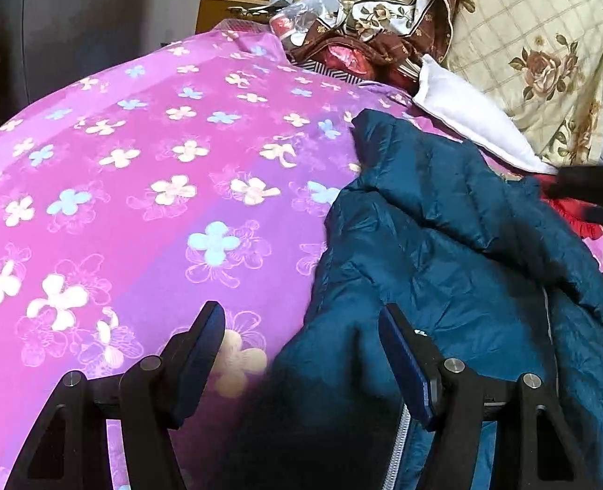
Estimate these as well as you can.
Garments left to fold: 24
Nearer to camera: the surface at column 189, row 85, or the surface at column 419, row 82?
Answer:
surface at column 189, row 85
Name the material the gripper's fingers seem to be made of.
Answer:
Black plastic, by the look of it
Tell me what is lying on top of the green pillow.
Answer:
The pillow is white, not green.
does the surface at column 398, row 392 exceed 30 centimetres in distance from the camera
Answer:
nope
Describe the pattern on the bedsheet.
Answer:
White and light blue flowers
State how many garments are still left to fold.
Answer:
There are 24 garments left to fold.
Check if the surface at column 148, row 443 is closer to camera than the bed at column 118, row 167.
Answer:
yep
